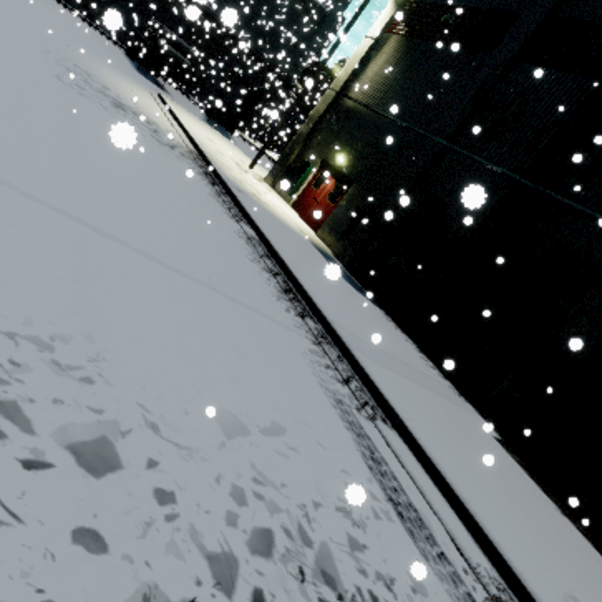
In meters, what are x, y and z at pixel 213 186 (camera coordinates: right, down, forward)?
(-2.62, -3.37, 15.67)

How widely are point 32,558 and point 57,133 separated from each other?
28.4 feet

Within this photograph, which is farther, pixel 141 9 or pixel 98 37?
pixel 141 9

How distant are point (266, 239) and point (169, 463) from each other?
9.34m

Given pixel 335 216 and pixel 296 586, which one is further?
pixel 335 216

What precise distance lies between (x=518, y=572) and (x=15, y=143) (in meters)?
8.58

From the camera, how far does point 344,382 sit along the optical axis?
331 inches

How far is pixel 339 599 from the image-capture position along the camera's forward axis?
394cm

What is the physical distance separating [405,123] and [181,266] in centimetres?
1288

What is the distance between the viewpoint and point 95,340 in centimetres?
467

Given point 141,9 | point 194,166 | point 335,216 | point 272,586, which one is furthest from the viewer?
point 141,9

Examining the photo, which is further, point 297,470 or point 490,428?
point 490,428

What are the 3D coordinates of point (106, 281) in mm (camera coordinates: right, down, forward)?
(-2168, -219, 5848)

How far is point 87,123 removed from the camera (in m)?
11.7

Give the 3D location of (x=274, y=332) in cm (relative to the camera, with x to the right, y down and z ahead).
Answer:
(-43, 49, 819)

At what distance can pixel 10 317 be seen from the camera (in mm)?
4149

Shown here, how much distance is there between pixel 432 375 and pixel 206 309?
21.9ft

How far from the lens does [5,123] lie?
8.09 meters

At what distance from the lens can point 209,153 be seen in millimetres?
19541

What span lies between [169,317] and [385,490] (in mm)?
3173

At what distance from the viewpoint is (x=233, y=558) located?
3.57 meters

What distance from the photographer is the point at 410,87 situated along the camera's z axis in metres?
19.4

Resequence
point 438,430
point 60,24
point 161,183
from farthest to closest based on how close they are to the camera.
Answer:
point 60,24, point 161,183, point 438,430
